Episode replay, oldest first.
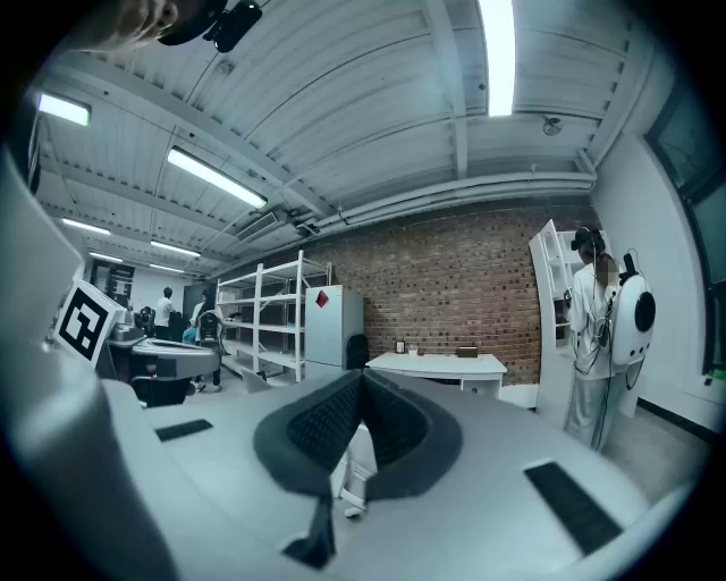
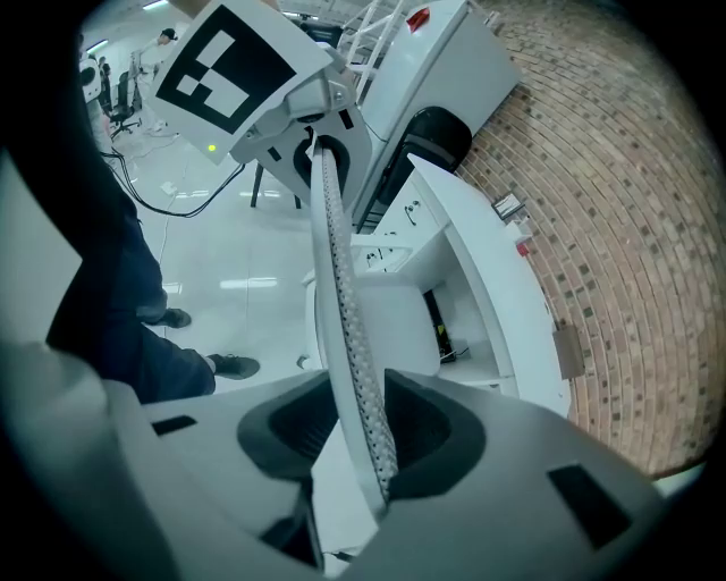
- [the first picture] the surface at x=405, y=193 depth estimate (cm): 170
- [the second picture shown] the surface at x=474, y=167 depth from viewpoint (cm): 81
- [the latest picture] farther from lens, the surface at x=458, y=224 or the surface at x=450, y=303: surface at x=450, y=303
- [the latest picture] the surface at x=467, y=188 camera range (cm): 69
